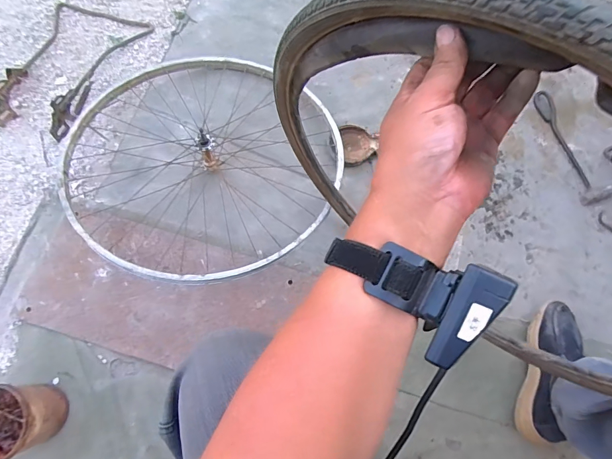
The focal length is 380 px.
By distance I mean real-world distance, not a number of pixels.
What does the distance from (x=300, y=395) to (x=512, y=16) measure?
0.252 meters

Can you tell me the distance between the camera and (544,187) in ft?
2.868

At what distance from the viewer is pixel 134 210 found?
33.54 inches

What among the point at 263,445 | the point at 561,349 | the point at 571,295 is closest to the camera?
the point at 263,445

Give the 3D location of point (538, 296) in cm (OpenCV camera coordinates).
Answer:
(49.8, 14.4, 82.1)

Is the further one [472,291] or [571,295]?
[571,295]

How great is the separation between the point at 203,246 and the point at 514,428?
0.716 metres

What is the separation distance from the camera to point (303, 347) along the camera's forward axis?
0.784 feet

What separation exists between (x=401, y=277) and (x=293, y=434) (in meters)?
0.111

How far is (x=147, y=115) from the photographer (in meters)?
0.893

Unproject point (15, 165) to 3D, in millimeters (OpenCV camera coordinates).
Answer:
(-664, -144, 881)

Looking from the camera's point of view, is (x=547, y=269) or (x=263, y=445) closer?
(x=263, y=445)

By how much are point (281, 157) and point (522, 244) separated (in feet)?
1.868

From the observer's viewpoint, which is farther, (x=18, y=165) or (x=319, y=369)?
(x=18, y=165)

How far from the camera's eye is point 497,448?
720 millimetres

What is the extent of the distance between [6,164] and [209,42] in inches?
21.92

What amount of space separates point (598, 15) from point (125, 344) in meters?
0.823

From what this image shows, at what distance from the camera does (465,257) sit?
2.767 feet

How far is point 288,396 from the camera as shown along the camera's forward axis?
0.742ft

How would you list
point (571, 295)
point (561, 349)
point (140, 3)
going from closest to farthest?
point (561, 349)
point (571, 295)
point (140, 3)

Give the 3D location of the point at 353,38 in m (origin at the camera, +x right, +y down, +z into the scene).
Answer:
(0.040, -0.163, 0.333)

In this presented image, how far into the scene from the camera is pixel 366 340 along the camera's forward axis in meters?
0.236

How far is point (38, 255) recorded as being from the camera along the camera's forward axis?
2.699 ft
